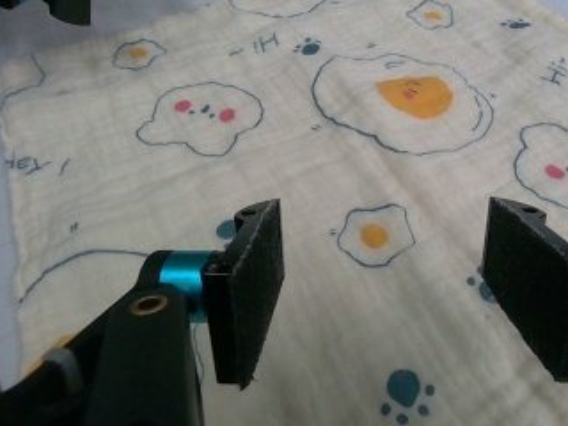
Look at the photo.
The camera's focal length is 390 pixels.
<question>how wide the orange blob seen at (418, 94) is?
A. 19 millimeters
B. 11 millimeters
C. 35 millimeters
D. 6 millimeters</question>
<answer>C</answer>
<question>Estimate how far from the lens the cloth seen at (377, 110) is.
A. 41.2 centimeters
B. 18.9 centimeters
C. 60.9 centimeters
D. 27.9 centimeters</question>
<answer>B</answer>
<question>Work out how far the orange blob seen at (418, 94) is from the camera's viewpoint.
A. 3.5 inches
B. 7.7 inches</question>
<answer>B</answer>
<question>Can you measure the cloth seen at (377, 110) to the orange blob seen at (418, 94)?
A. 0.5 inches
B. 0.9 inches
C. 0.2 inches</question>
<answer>B</answer>
